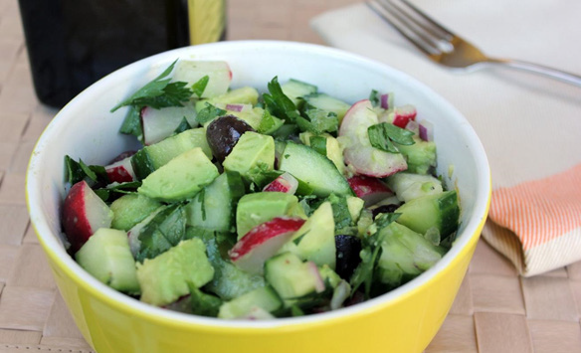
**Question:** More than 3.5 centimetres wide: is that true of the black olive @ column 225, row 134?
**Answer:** no

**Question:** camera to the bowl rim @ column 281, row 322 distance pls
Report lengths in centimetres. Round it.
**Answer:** 33 centimetres

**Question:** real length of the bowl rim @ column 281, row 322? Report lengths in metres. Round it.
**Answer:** 0.15 metres

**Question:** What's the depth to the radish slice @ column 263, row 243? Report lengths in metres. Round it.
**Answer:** 0.36 metres

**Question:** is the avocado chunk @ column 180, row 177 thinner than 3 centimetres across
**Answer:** yes

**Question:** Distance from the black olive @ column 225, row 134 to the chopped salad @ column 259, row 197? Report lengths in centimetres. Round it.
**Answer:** 4 centimetres

